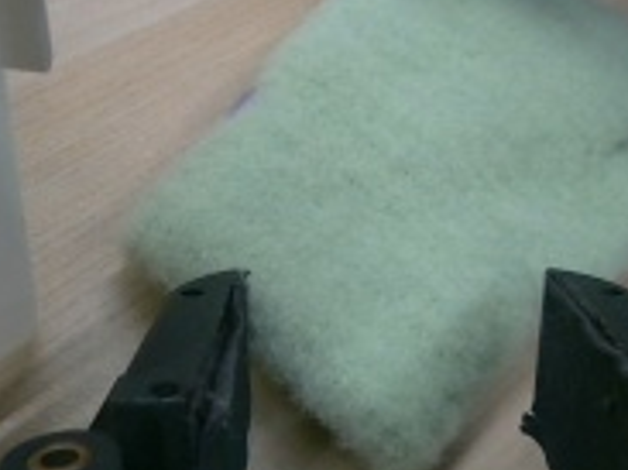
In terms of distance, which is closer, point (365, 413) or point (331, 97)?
point (365, 413)

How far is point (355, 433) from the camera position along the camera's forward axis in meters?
0.089

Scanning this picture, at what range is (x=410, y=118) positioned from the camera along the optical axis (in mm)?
113

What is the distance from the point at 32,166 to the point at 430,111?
0.069m

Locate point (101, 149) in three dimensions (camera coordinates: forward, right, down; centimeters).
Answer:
(13.6, -3.8, -1.5)

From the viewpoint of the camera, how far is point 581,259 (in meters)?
0.106

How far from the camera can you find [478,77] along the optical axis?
12.4cm

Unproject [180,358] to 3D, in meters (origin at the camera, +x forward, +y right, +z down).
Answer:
(0.074, -0.013, 0.012)

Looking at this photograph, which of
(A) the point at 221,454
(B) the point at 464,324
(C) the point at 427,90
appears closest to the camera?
(A) the point at 221,454

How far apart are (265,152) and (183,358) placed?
0.039m

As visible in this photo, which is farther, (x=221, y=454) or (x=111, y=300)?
(x=111, y=300)

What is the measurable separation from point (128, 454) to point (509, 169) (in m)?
0.073

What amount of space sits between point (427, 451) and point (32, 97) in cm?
9.7

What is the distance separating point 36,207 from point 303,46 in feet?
0.171

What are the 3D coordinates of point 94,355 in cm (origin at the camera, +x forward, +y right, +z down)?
(11.4, -3.4, 1.8)

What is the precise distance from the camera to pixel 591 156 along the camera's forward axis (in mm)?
120

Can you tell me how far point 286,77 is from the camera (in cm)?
11.5

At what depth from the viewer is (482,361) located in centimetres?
9.7

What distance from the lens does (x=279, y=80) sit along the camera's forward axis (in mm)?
114

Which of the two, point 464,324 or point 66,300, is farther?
point 66,300

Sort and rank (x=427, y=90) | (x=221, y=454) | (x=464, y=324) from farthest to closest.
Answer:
(x=427, y=90) > (x=464, y=324) > (x=221, y=454)

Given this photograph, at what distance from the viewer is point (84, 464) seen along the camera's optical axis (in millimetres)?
62

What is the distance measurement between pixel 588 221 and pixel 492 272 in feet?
0.067
